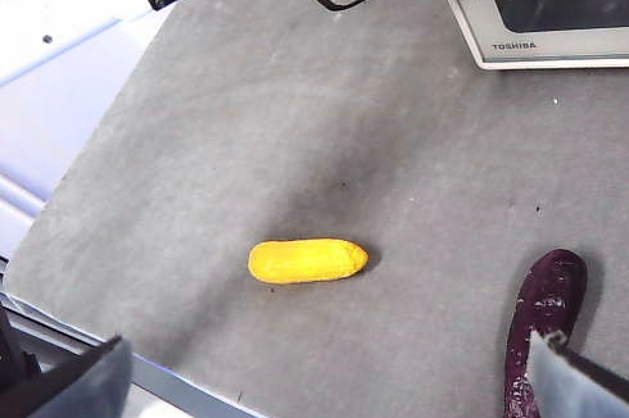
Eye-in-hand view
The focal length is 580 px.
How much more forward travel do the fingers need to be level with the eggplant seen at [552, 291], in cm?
Approximately 27.2 cm.

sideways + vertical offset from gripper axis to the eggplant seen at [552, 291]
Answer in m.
0.160 m right, 0.121 m down.

